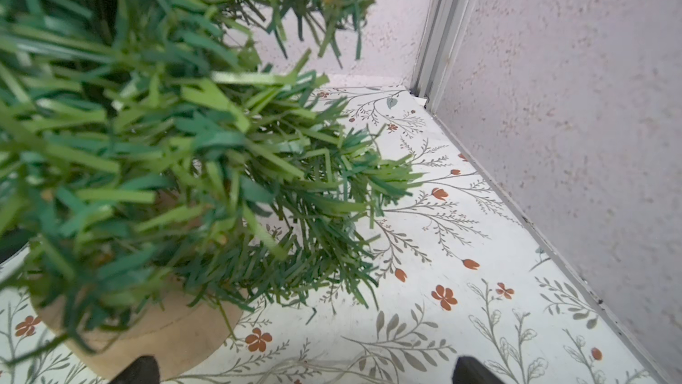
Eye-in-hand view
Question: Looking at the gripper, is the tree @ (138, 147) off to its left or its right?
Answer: Left

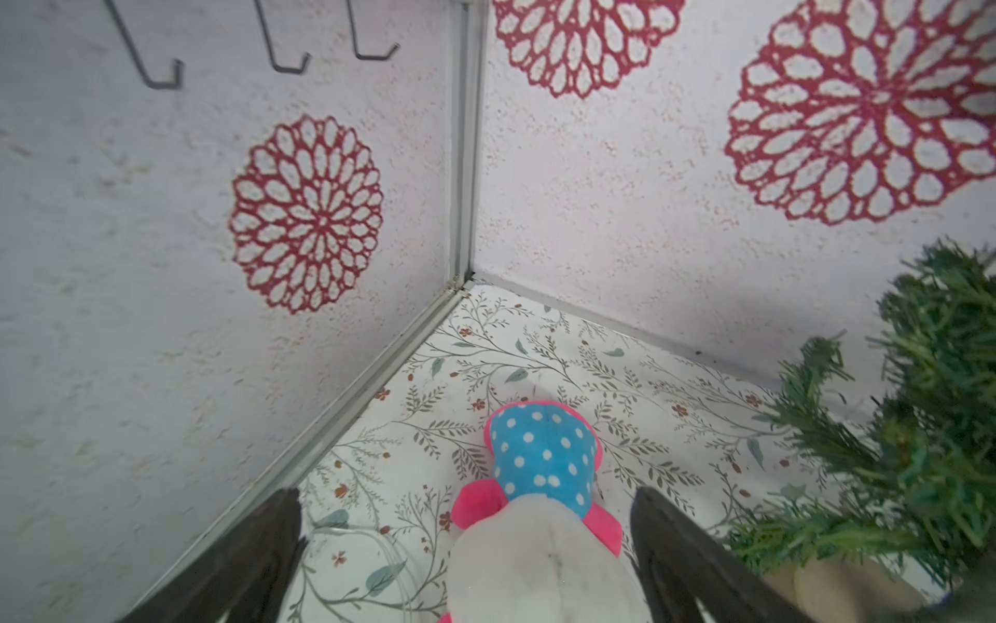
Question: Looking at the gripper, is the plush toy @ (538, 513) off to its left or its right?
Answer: Right

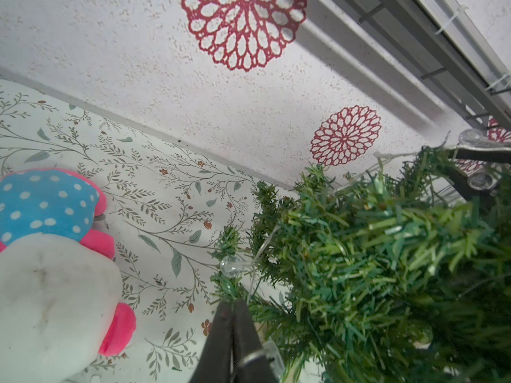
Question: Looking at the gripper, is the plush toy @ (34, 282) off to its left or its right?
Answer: Left

